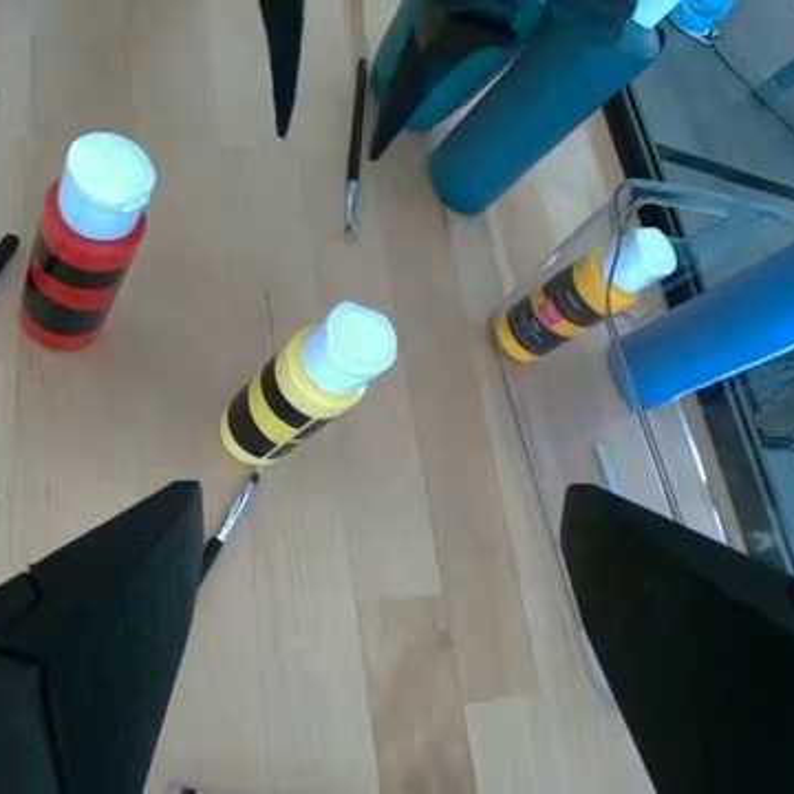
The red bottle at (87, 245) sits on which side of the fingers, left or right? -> Left.
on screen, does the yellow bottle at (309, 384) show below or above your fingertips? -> Above.
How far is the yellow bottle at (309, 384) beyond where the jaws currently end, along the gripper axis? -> 14.1 centimeters.
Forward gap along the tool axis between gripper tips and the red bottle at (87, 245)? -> 13.9 centimeters.
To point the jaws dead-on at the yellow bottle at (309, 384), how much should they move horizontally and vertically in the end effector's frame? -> Left by 1.6 centimeters / down by 3.1 centimeters.
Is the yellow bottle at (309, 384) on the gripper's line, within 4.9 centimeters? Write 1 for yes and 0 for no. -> 1
